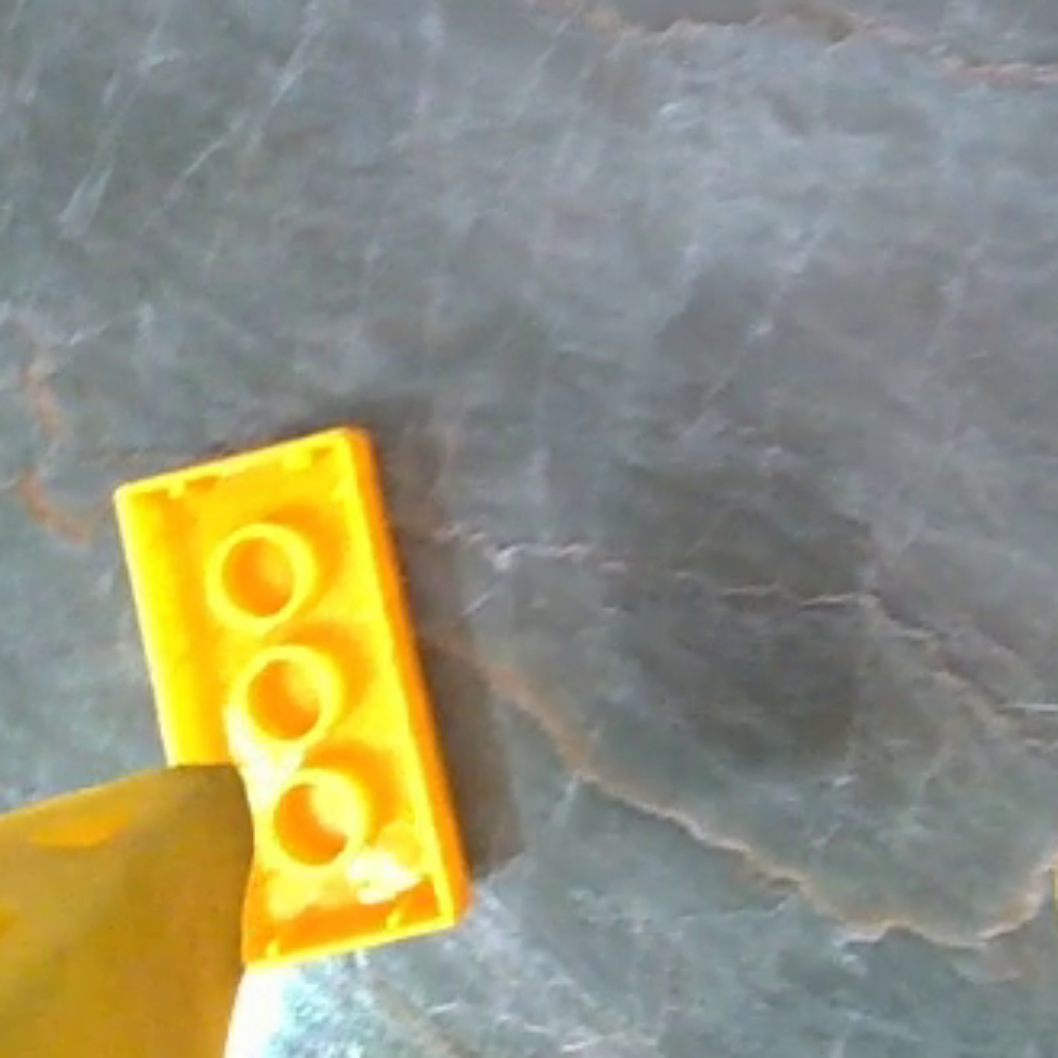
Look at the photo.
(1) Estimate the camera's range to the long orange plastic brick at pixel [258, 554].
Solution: 166 millimeters
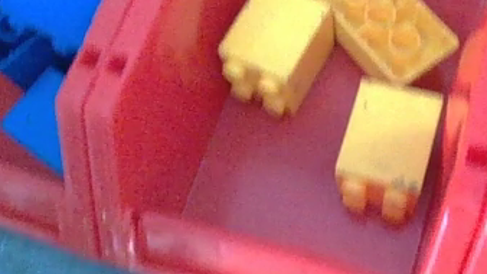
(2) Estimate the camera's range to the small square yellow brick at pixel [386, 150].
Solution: 204 millimeters
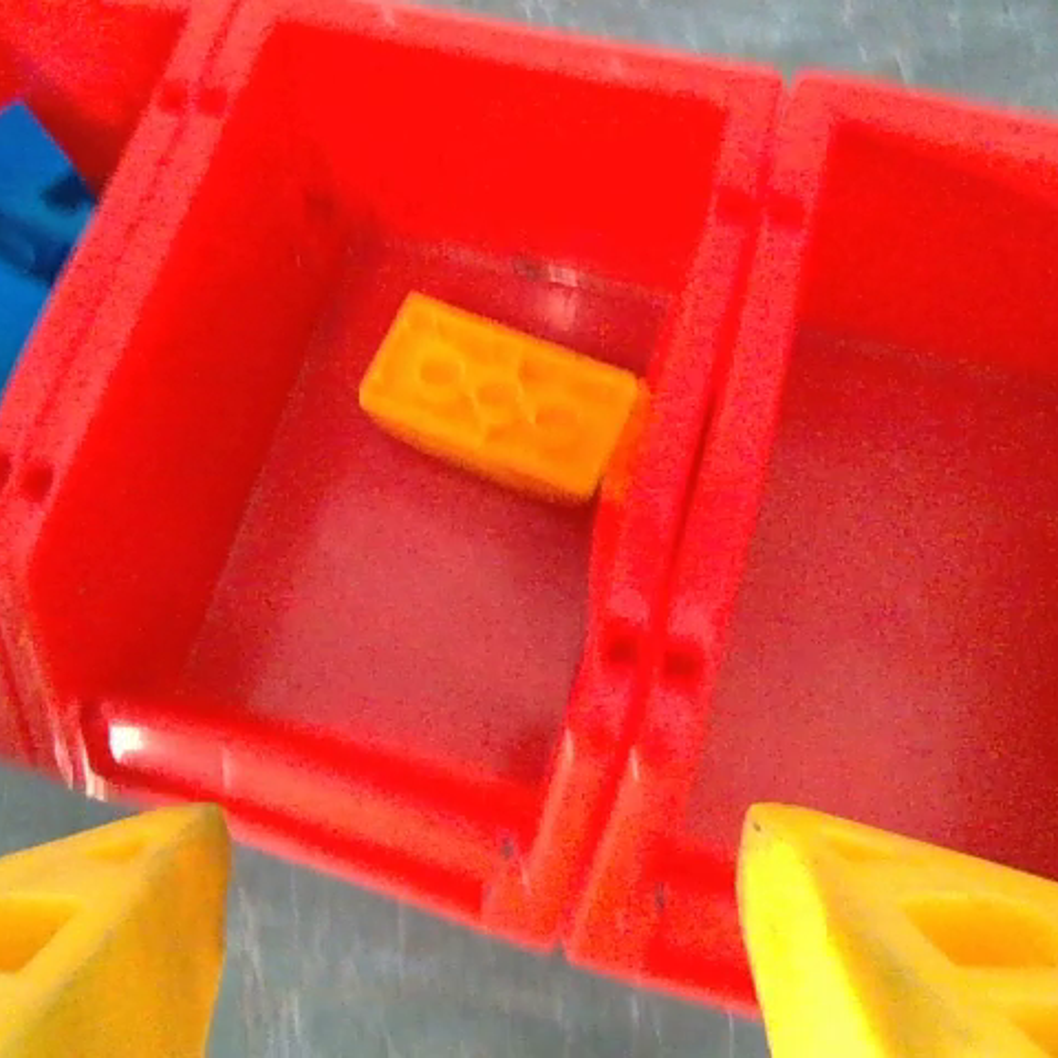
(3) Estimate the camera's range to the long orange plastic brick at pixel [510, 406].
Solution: 216 millimeters
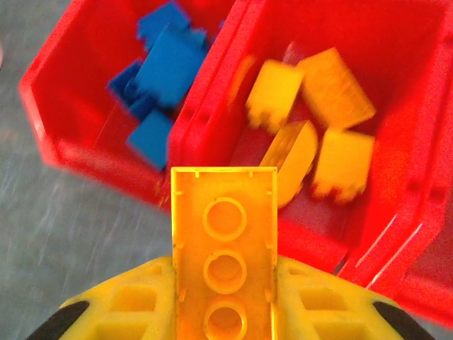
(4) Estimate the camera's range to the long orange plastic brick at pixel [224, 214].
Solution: 82 millimeters
